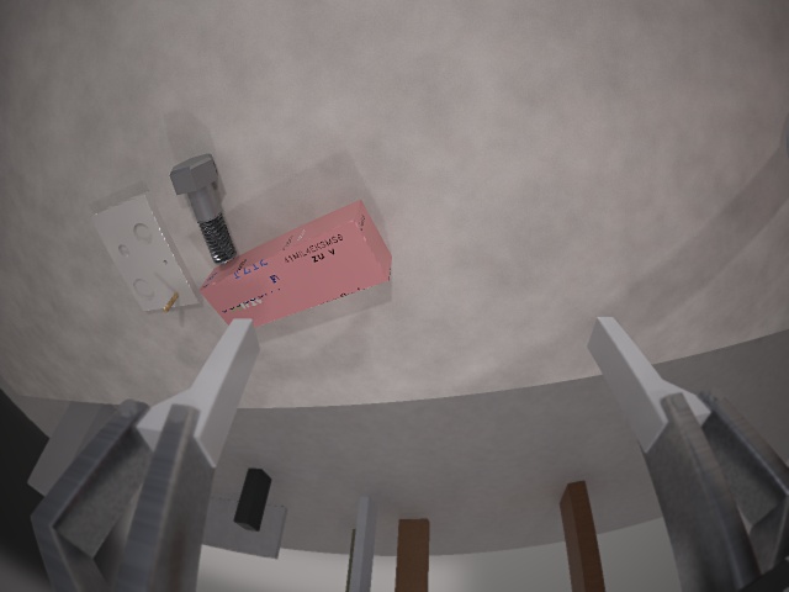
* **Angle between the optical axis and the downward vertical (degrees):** 38
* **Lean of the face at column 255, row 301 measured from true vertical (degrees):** 90
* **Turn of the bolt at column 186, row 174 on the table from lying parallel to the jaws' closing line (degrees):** 83
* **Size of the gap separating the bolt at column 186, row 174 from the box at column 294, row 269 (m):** 0.005
